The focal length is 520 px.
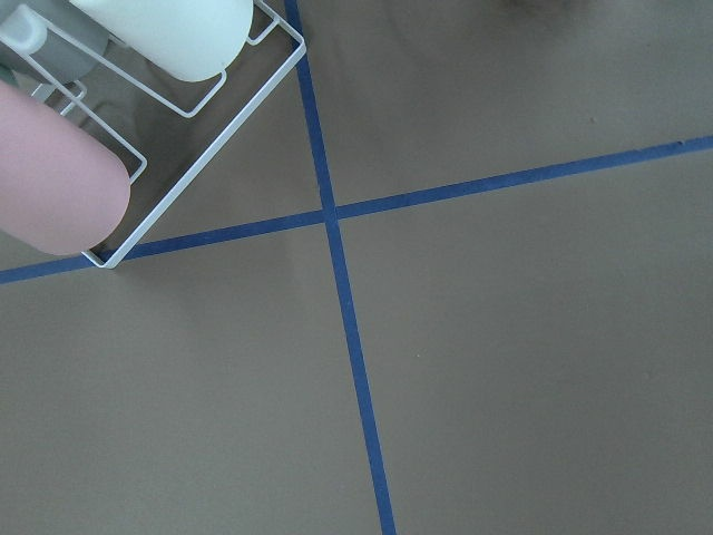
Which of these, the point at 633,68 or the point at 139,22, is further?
the point at 633,68

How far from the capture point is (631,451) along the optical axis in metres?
0.38

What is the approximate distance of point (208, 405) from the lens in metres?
0.39

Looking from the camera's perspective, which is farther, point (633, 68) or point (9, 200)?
point (633, 68)

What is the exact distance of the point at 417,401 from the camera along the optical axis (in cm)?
38.2

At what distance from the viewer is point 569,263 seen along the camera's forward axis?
1.255 ft

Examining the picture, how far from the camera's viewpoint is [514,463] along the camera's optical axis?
37.7 cm

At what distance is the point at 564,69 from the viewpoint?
15.30 inches

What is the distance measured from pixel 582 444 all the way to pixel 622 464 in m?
0.03

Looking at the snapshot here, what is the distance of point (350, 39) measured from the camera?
39.5 centimetres

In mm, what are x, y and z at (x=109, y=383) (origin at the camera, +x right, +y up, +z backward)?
(-186, -85, -389)

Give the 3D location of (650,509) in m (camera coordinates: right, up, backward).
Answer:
(0.212, -0.173, -0.373)

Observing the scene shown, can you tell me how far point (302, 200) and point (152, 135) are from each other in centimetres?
12.6

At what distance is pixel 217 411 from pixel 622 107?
1.237 ft

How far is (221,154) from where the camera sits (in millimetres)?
394

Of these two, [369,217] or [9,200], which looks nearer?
[9,200]

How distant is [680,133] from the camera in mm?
384

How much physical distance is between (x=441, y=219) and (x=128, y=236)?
0.779 feet

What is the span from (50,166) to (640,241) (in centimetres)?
38.7

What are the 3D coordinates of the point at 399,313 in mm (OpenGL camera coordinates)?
(31, -32, -385)

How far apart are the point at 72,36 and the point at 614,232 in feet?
1.22
